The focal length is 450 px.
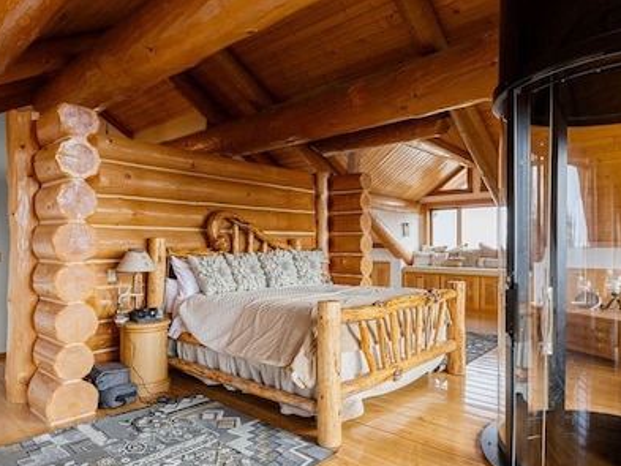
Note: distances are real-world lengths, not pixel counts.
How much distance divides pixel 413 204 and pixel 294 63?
5.42m

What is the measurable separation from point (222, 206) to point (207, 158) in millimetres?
564

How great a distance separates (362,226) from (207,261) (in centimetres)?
252

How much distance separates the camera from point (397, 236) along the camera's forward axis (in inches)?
371

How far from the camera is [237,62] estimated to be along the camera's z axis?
17.8ft

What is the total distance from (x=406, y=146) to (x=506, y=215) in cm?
569

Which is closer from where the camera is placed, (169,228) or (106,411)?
(106,411)

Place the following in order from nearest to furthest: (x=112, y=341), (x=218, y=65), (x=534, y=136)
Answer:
(x=534, y=136) → (x=112, y=341) → (x=218, y=65)

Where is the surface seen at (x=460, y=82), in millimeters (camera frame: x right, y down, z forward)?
(1204, -1198, 3561)

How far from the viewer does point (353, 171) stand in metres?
7.79

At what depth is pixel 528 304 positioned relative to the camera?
8.00 ft

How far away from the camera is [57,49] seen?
412 cm

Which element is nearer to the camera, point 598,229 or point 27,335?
point 598,229

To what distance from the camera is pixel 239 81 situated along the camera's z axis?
18.0ft

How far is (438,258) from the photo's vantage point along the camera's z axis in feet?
29.0

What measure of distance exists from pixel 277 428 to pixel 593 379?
7.51ft

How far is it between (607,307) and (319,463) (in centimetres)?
239

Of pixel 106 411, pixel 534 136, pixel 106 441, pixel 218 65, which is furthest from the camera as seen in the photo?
pixel 218 65

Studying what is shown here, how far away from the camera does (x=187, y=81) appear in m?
5.99

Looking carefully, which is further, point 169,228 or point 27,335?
point 169,228

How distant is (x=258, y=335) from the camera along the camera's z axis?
137 inches

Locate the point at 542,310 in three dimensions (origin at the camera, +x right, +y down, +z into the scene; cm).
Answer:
(138, 46, 260)

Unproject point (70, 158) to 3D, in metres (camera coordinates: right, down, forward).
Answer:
(-1.77, -0.55, 3.46)
